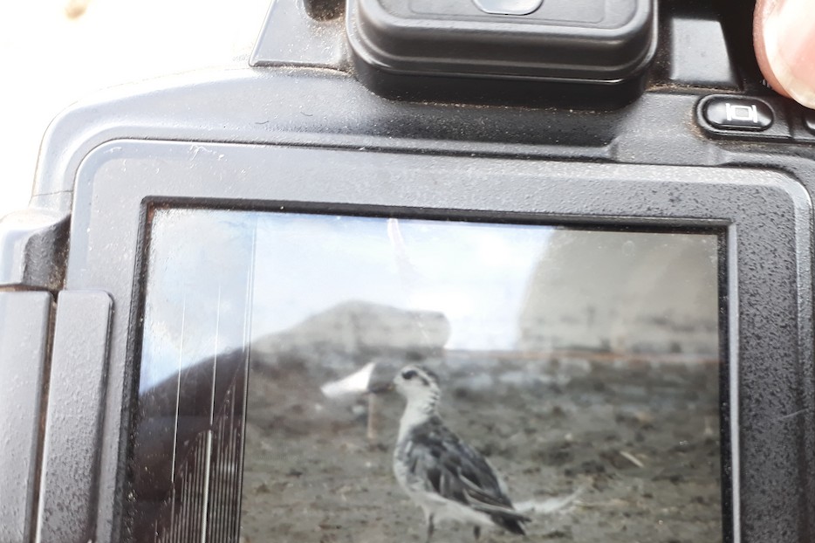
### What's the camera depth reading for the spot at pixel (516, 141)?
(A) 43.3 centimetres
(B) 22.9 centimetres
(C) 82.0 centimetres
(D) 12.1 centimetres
(D) 12.1 centimetres

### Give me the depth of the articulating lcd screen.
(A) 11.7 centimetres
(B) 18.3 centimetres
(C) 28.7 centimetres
(A) 11.7 centimetres

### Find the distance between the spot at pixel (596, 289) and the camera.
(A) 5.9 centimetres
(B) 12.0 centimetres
(B) 12.0 centimetres

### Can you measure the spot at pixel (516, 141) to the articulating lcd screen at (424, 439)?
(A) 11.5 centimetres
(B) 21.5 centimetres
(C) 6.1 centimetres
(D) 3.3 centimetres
(D) 3.3 centimetres

